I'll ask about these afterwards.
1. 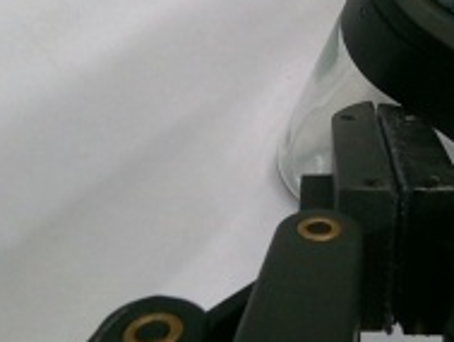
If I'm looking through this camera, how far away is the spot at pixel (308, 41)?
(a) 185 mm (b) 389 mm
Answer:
a
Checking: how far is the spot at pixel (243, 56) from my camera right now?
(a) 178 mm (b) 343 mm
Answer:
a
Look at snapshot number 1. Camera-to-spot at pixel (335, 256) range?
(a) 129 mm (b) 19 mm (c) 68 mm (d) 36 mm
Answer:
c
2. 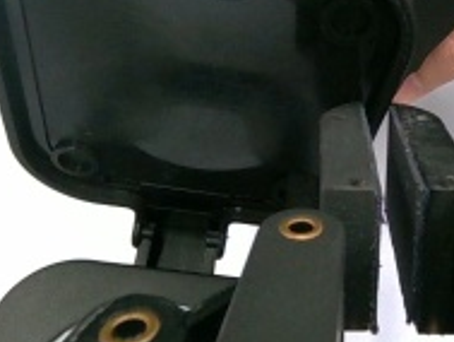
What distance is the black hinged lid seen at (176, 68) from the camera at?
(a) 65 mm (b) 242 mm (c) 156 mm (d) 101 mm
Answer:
d
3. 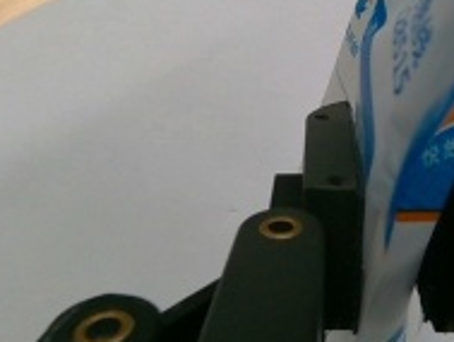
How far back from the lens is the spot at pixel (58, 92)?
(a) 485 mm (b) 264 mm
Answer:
b
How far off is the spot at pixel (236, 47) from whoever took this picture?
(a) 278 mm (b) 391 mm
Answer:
a
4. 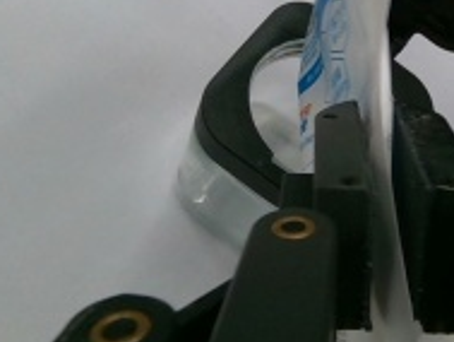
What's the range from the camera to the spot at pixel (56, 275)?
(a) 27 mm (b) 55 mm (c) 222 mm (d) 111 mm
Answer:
c
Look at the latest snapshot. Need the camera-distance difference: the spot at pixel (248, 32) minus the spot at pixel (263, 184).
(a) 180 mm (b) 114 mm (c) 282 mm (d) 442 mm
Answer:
b
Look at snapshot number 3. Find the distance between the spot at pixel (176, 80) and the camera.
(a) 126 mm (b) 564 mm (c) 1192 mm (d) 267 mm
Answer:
d
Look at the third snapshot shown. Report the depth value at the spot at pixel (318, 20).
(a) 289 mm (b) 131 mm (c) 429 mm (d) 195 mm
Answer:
a
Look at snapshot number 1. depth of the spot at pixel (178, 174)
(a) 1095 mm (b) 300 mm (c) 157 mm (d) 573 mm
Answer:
c
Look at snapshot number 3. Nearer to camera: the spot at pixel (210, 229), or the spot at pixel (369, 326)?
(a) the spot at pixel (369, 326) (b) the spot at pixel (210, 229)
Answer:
a
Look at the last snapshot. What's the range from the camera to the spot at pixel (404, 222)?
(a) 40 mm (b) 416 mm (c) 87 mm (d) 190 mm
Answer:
c
